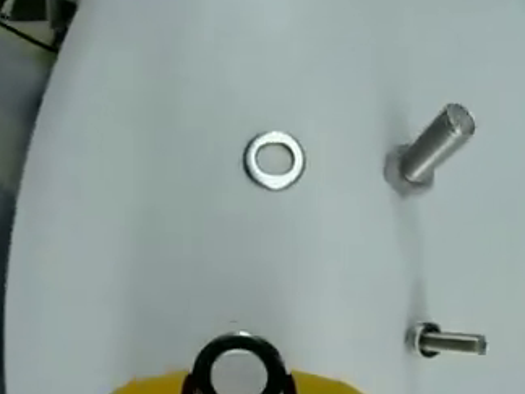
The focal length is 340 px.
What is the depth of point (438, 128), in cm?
13.2
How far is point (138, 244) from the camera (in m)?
0.186
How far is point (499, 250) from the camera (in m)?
0.170
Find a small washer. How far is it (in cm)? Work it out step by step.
Location: (273, 182)
Opposite edges: (245, 161), (303, 161)
Span in pixels = 303 − 245 = 58 px
Real span ≈ 3.3 cm
Depth = focal length × real span ÷ span in pixels = 340 × 3.3 ÷ 58 = 19.3 cm
